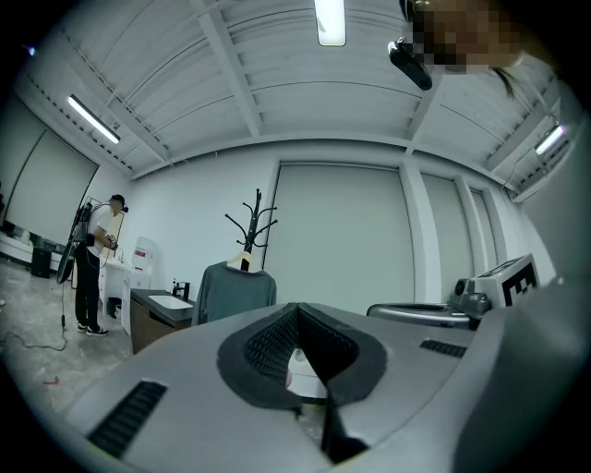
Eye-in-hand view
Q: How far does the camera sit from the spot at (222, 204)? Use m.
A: 1.63 metres
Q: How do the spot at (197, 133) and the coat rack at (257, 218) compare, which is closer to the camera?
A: the coat rack at (257, 218)
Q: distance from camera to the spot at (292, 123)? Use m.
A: 1.54 metres
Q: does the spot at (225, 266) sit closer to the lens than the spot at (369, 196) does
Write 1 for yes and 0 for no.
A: 1
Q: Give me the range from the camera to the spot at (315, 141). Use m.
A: 1.66 metres
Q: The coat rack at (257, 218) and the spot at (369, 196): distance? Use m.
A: 1.32 metres
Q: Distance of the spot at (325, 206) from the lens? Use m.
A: 1.56 metres
